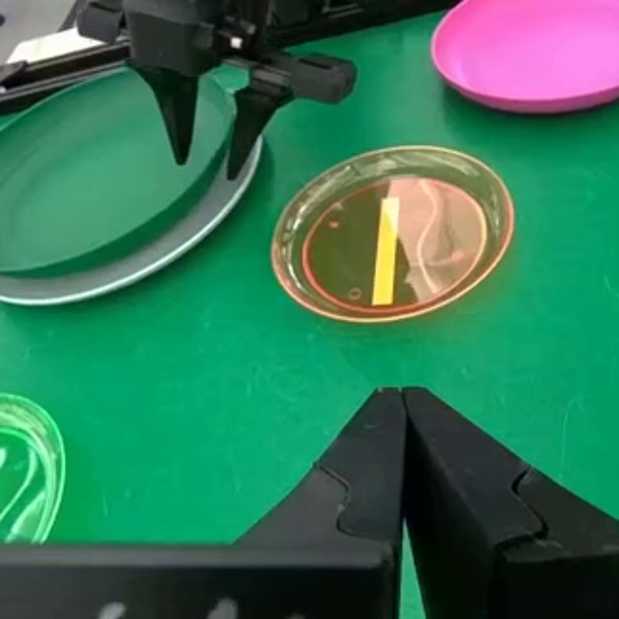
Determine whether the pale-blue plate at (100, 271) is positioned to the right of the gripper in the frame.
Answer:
no
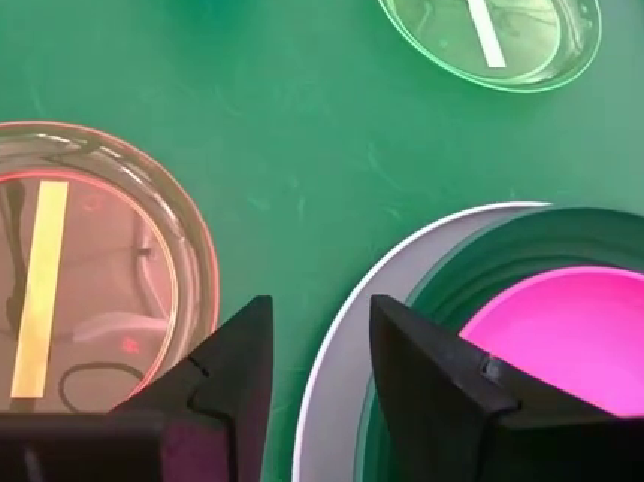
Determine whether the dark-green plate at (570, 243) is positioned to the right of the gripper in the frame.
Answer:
yes
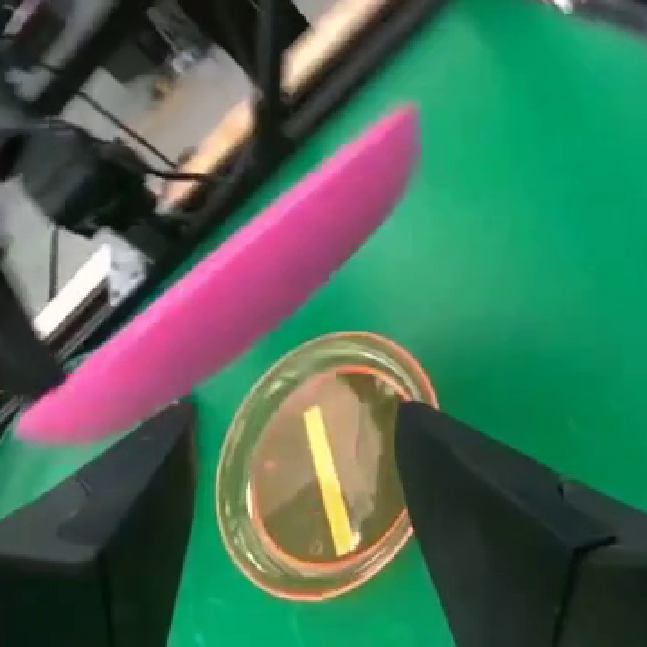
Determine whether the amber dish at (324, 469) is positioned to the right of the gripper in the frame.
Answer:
yes
